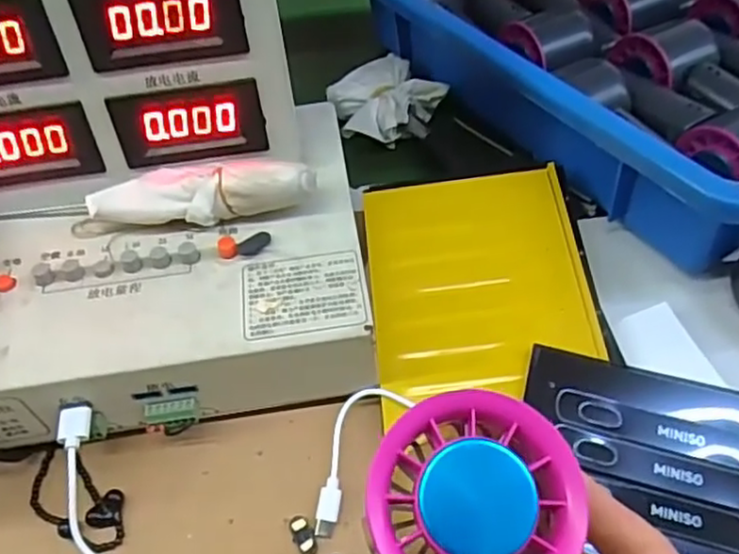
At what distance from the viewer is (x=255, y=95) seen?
360 mm

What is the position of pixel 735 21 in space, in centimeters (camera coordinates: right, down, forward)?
(26.6, -18.6, 49.1)

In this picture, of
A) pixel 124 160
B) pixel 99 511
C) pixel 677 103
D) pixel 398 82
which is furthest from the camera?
pixel 398 82

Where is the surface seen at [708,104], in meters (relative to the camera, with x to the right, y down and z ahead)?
(0.217, -0.111, 0.433)

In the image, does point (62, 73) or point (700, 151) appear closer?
point (62, 73)

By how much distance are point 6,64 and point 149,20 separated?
7.5cm

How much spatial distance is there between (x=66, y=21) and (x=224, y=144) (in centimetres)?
9.6

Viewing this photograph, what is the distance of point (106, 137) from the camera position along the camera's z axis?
0.359 m

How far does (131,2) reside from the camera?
324 millimetres

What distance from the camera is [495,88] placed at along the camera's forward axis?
1.466ft

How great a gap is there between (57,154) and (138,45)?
3.06 inches

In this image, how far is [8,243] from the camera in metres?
0.380

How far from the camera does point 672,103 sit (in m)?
0.448

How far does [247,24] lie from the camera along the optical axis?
33.5cm

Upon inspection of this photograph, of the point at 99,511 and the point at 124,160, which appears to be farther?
the point at 124,160

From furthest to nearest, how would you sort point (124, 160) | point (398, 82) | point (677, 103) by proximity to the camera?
point (398, 82)
point (677, 103)
point (124, 160)

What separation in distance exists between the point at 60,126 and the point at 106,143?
0.024m

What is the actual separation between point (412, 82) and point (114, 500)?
0.344 m

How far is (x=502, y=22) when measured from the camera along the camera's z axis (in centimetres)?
51.3

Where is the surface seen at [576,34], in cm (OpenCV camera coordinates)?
(14.7, -17.2, 48.0)

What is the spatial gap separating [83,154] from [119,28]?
0.074 m

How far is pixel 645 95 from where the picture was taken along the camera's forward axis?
1.506 feet
